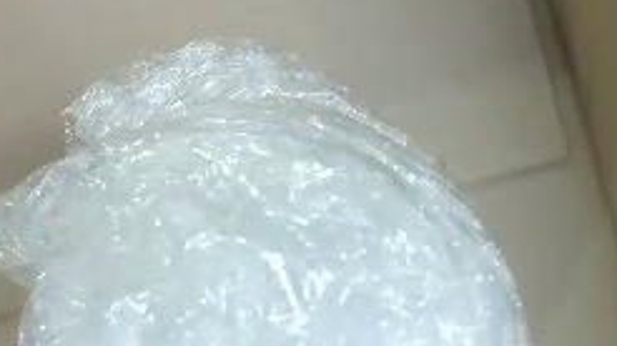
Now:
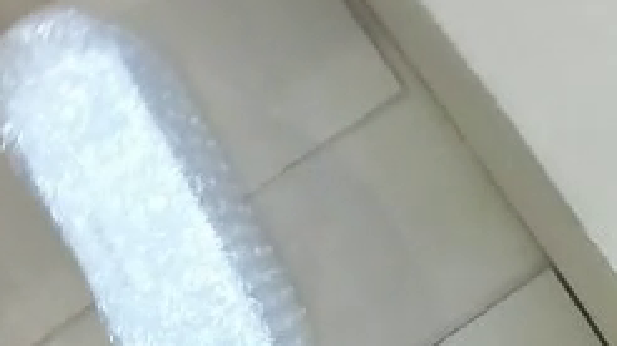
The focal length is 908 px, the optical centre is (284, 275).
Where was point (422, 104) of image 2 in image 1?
[584, 180]
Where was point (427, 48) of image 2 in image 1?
out of view
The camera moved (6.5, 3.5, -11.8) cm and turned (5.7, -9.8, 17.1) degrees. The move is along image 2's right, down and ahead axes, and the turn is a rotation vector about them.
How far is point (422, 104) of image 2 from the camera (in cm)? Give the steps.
In image 1: (584, 180)
Lens distortion: too large to triangulate
Estimated depth ≈ 35.5 cm
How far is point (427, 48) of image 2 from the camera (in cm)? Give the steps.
In image 1: out of view, so can't triangulate
Estimated depth ≈ 29.3 cm
